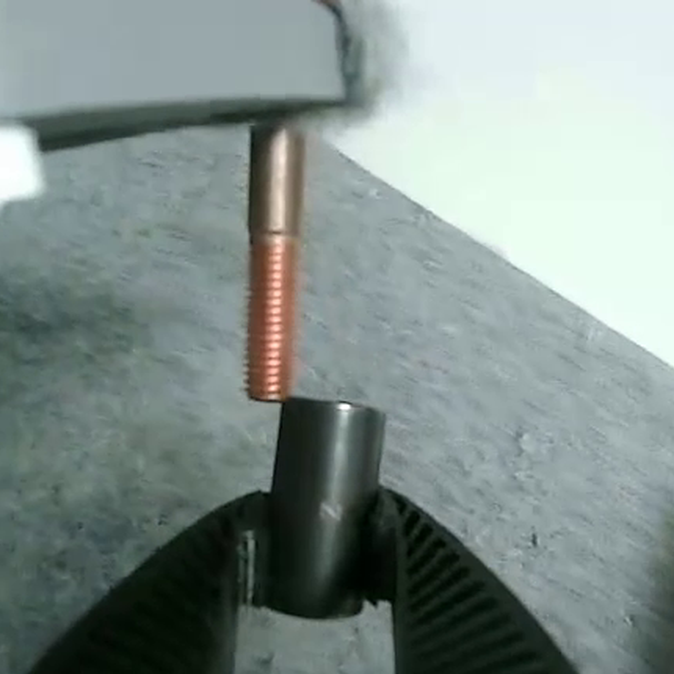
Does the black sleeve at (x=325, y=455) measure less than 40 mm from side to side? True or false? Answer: true
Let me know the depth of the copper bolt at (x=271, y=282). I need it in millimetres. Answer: 127
